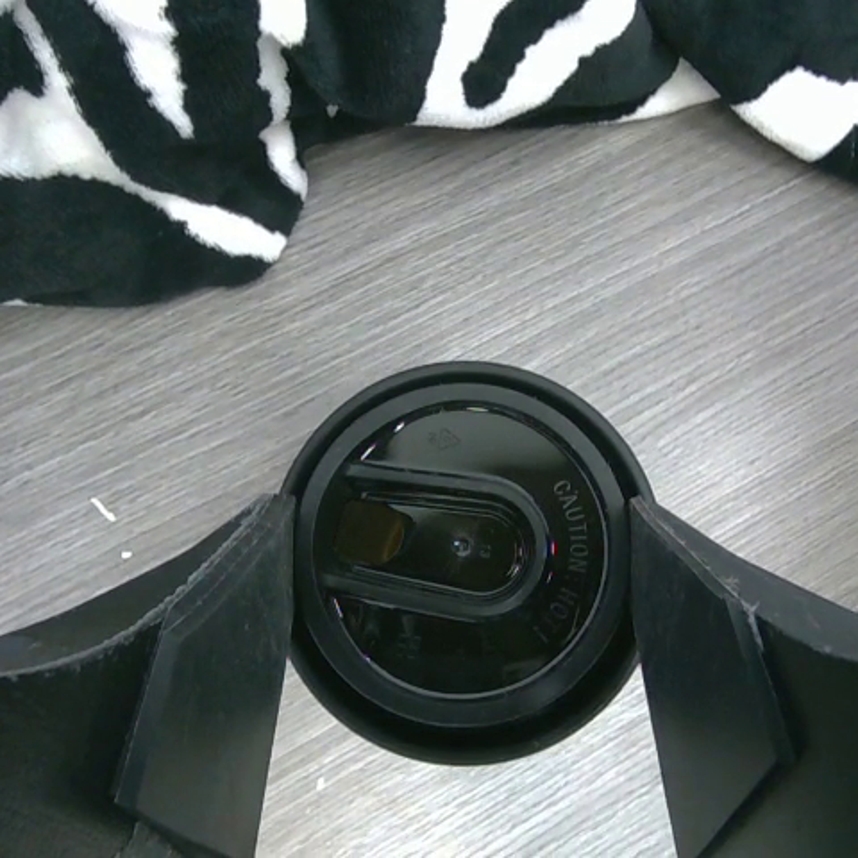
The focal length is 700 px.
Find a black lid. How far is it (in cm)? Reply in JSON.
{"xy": [465, 635], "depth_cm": 14.0}
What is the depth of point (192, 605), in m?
0.090
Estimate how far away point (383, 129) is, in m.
0.273
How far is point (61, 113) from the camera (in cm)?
18.5
